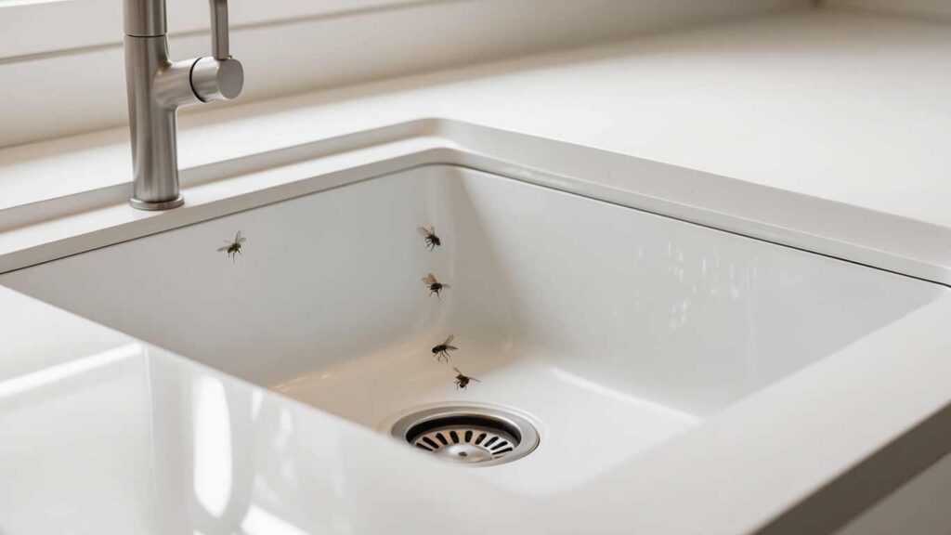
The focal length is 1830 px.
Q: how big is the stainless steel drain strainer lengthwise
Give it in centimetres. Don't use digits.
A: Eleven centimetres.
